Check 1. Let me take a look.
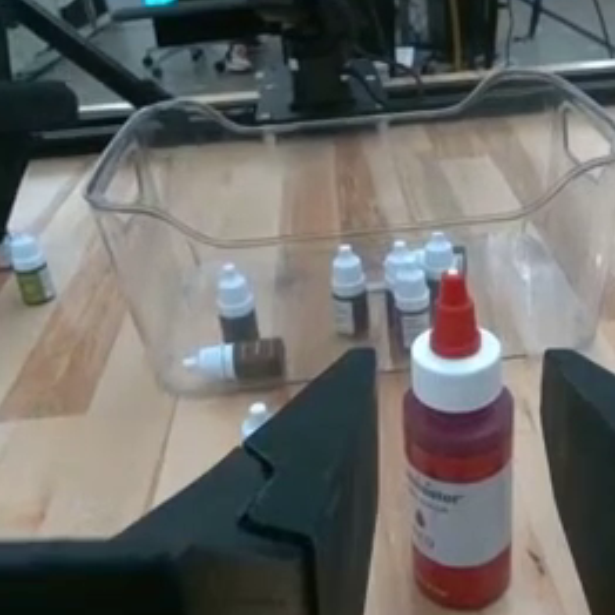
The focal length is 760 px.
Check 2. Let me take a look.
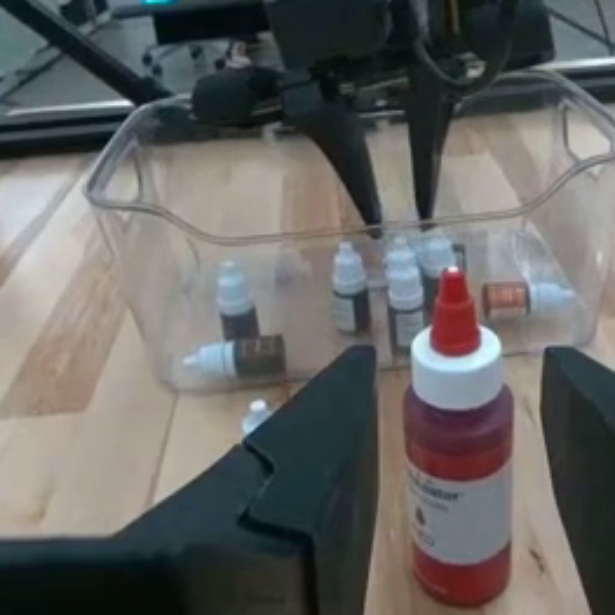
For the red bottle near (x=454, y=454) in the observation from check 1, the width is 3.3 cm.
